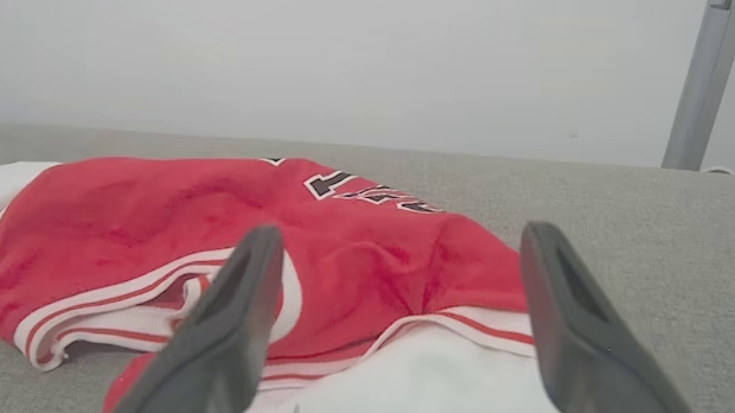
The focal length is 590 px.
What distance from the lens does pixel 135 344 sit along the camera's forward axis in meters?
0.274

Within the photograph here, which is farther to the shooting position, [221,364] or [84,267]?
[84,267]

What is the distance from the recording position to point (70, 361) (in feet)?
0.912

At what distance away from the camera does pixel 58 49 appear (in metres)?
0.652

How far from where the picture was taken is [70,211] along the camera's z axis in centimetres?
30.3

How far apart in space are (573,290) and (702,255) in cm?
31.2

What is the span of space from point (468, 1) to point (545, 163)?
22.3cm

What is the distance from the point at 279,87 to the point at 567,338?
606mm

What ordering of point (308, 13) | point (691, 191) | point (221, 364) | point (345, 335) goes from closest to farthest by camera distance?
point (221, 364), point (345, 335), point (691, 191), point (308, 13)

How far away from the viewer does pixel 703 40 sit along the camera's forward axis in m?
0.587

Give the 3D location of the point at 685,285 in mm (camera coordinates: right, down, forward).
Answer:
(177, 44, 328)

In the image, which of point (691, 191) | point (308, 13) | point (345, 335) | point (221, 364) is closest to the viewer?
point (221, 364)

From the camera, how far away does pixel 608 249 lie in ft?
1.154

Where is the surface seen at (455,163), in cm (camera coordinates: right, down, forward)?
(6.7, -3.4, 45.0)

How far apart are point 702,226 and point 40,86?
68.8cm

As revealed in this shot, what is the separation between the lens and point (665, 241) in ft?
1.185

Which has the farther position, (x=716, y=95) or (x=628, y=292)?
(x=716, y=95)

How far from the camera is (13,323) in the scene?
27.2 cm

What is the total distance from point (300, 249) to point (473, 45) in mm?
420

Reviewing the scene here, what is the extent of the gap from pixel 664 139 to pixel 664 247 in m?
0.341

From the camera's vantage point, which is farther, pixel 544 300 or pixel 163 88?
pixel 163 88

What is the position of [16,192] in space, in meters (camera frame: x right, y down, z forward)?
(-0.186, -0.008, 0.315)

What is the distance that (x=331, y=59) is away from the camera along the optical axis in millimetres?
630
